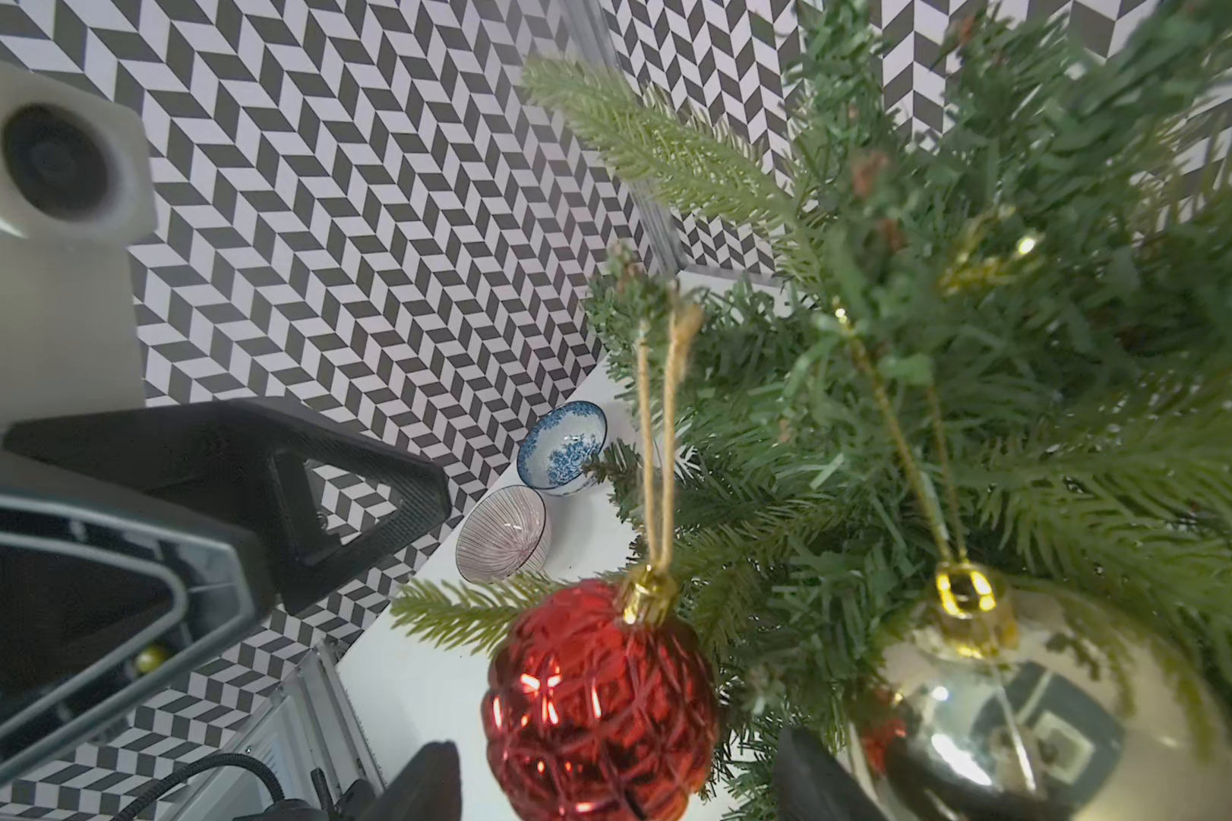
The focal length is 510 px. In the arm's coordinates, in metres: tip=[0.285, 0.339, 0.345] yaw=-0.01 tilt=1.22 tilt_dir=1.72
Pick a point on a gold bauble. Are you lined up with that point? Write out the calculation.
Gold bauble: pixel (1050, 754)
Spot straight below the gripper: (615, 778)
Error right in the image ≈ 0.071 m
Error up in the image ≈ -0.002 m
Image right, in the arm's axes = (cos(yaw), sin(yaw)) = (cos(-0.01), sin(-0.01)) = (1.000, -0.010)
Image up, in the arm's axes = (-sin(yaw), cos(yaw)) = (0.010, 1.000)
Move = error right × image right + error up × image up = 0.071 × (1.000, -0.010) + (-0.002) × (0.010, 1.000) = (0.071, -0.003) m
New position = tip + move = (0.285, 0.339) + (0.071, -0.003) = (0.356, 0.336) m
Length of the move = √(0.071² + (-0.003)²) = 0.071 m
Lined up (within 0.02 m)? 0.071 ≥ 0.02, so no
